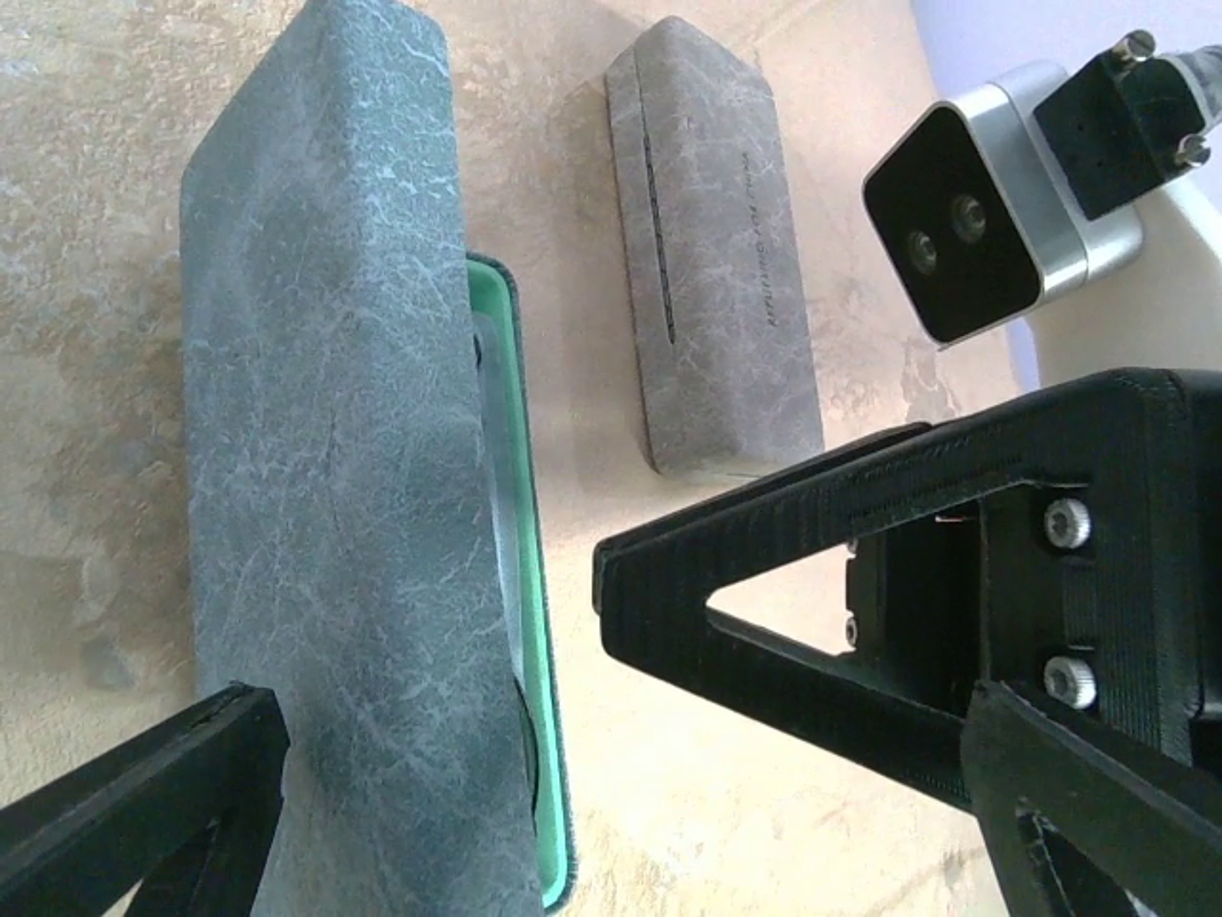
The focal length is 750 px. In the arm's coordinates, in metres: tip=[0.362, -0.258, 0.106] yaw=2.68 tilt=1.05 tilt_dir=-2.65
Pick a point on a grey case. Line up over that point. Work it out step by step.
Grey case: at (718, 304)
Going straight down, the gripper lands at: (314, 725)
Error right in the picture ≈ 0.096 m
Error up in the picture ≈ 0.125 m
Picture right, in the arm's axes = (cos(yaw), sin(yaw)) = (cos(2.68), sin(2.68)) = (-0.895, 0.445)
Picture up, in the arm's axes = (-sin(yaw), cos(yaw)) = (-0.445, -0.895)
Move = error right * picture right + error up * picture up = 0.096 * (-0.895, 0.445) + 0.125 * (-0.445, -0.895) = (-0.142, -0.069) m
New position = tip + move = (0.362, -0.258) + (-0.142, -0.069) = (0.220, -0.327) m
Distance to move = sqrt((-0.142)^2 + (-0.069)^2) = 0.158 m
Lined up before the move (within 0.02 m)? 0.158 >= 0.02, so no
